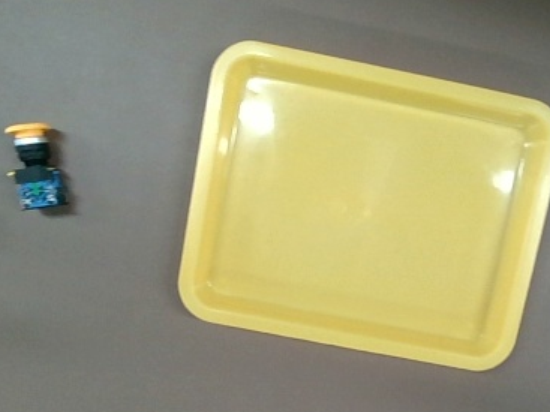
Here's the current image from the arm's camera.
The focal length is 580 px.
The yellow tray width? (in cm) Digits only. 33.3
The yellow tray — depth? (in cm) Digits only. 57.5
